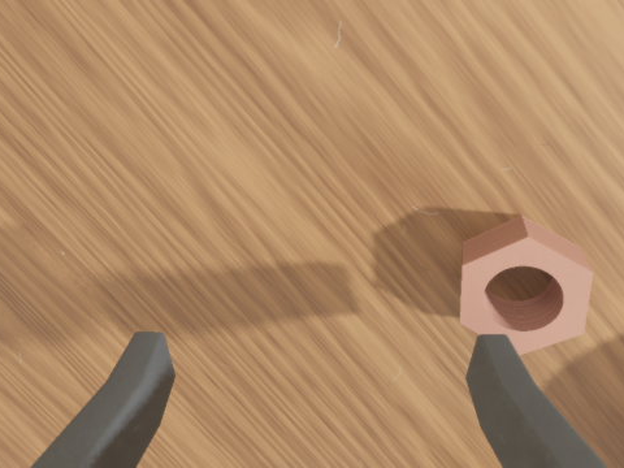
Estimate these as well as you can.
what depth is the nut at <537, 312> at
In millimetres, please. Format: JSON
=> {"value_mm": 138}
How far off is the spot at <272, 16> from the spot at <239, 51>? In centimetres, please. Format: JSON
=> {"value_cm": 1.4}
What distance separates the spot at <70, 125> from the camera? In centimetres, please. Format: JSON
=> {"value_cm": 17.1}
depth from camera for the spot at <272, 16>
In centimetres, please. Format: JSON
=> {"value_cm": 13.7}
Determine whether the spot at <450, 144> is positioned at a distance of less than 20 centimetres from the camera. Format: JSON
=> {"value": true}
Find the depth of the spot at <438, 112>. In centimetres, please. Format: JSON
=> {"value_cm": 13.4}
